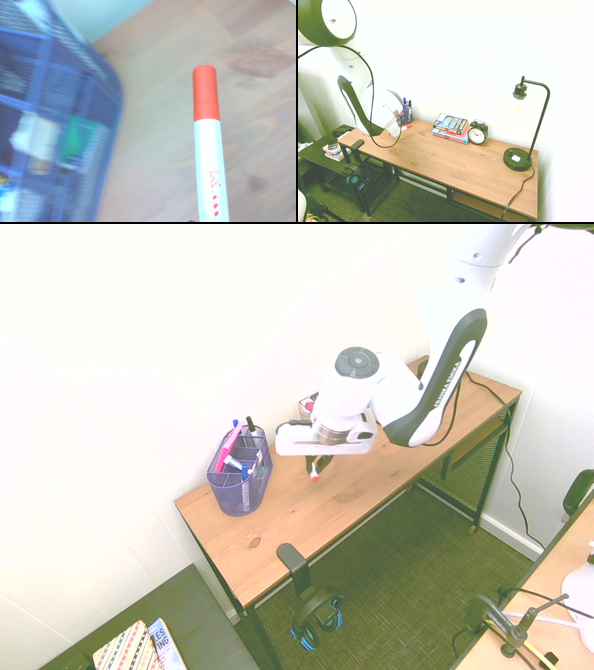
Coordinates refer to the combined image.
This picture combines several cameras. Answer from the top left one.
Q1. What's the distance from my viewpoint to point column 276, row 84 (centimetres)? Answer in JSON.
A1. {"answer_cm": 21.3}

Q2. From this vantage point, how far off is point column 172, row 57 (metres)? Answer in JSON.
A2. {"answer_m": 0.241}

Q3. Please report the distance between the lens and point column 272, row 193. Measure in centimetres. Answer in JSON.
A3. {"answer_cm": 19.5}

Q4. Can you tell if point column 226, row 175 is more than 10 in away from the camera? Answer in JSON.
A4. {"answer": false}

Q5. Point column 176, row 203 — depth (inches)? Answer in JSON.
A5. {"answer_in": 8.3}

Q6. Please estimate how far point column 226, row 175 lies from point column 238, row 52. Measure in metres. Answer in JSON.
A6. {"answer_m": 0.098}

